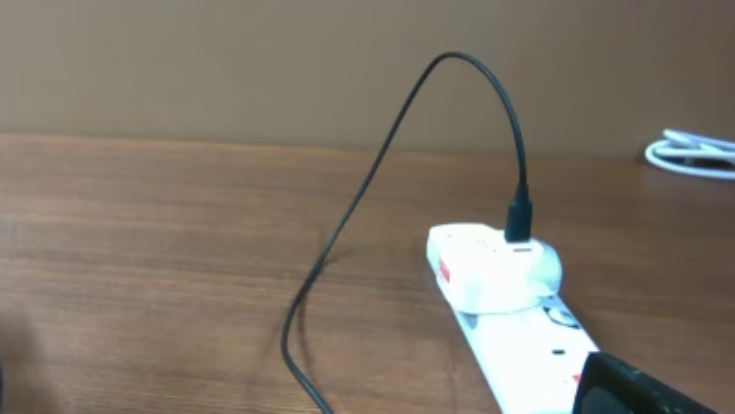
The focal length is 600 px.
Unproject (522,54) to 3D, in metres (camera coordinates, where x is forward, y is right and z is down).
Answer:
(0.608, 0.152, -0.153)

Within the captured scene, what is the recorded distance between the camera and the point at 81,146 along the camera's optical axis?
0.60 meters

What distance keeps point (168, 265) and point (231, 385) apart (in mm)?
129

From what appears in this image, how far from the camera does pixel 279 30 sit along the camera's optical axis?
0.58m

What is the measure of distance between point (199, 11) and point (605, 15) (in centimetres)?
39.4

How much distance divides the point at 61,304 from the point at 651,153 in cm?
58.1

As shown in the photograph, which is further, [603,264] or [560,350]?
[603,264]

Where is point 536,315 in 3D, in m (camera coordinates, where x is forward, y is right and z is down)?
(0.375, 0.098, 0.063)

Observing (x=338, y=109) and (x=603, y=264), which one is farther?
(x=338, y=109)

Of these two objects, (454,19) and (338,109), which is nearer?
(454,19)

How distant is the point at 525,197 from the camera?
37.8cm

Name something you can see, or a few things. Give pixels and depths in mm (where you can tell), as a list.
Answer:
- cable (317, 269)
- socket (516, 317): 372 mm

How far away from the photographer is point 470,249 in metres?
0.38

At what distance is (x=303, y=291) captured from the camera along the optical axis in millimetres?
421

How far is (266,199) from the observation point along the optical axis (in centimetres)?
53.2

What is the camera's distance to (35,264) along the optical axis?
418 millimetres

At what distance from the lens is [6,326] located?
0.36 metres

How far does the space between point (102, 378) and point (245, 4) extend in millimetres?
382
